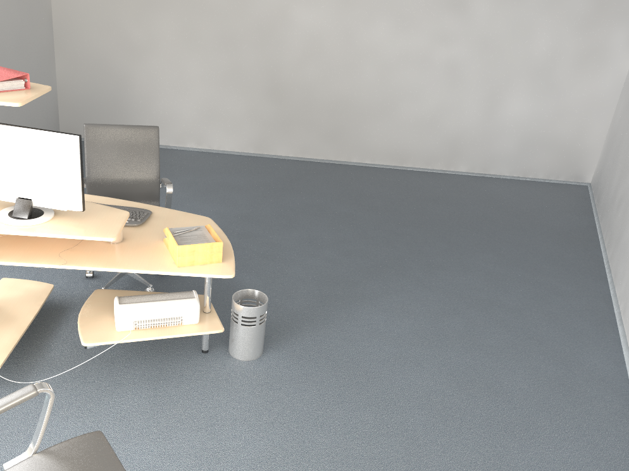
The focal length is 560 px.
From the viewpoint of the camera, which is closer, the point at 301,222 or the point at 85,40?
the point at 301,222

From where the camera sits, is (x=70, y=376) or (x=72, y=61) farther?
(x=72, y=61)

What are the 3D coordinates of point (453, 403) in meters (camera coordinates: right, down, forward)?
(0.78, 0.95, 3.17)

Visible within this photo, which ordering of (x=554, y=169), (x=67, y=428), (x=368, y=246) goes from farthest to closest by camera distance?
(x=554, y=169), (x=368, y=246), (x=67, y=428)

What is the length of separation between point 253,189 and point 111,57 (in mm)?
2399

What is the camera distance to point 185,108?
22.5 feet

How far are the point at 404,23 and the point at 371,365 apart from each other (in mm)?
4699

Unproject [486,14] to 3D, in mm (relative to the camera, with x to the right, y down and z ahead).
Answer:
(2051, -2637, 6715)

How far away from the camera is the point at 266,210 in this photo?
550 cm

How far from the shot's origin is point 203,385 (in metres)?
3.06

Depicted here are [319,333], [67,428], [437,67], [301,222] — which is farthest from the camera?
[437,67]

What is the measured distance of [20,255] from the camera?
265cm

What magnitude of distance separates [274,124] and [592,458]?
5.22 metres

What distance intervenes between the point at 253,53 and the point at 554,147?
13.5 ft

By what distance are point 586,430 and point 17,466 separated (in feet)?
9.20

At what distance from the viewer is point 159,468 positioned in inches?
99.2

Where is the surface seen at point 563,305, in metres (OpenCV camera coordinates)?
(1.96, 0.55, 4.42)

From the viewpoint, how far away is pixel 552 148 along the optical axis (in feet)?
24.6

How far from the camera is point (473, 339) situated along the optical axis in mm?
3809

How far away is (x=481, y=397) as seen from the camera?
3.25 m

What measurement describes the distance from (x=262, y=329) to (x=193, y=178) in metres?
3.22

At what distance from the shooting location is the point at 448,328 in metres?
3.91

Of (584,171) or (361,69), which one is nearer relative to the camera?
(361,69)
